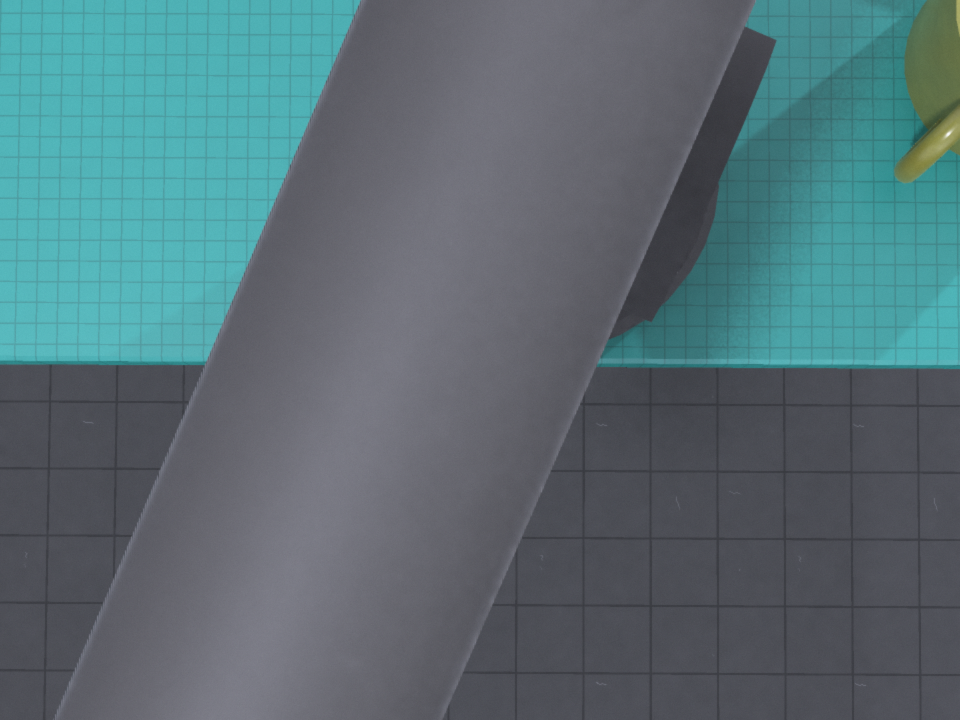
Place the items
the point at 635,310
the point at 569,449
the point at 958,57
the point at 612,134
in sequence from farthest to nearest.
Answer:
the point at 569,449, the point at 958,57, the point at 635,310, the point at 612,134

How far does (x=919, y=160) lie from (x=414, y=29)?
43.9 cm

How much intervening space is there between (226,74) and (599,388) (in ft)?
3.134

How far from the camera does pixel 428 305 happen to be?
1.552 ft

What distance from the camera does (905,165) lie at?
2.902ft

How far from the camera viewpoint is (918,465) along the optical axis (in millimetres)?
1872

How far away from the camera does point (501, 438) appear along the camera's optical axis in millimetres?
484

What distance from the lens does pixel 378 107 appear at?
0.479m

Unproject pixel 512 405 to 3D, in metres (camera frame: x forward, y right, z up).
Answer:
(0.483, 0.007, -0.010)

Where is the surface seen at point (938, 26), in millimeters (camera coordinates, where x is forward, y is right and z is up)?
(885, 183, 133)

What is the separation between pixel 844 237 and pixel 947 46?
0.110m

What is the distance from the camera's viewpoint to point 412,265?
1.551 ft

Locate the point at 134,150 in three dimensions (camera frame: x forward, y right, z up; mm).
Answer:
(955, -149, 90)

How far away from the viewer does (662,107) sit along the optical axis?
1.590 ft

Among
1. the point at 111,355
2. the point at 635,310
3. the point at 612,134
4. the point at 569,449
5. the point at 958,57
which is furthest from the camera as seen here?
the point at 569,449

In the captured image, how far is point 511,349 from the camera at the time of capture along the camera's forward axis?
47.9cm

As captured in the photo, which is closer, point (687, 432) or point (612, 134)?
point (612, 134)

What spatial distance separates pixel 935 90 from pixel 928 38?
2.2 centimetres

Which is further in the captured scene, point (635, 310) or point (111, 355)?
point (111, 355)

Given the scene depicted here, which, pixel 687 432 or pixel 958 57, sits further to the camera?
pixel 687 432

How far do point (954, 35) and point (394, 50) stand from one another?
0.433 m

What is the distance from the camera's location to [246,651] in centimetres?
47.7

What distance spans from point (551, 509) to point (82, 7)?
0.980m
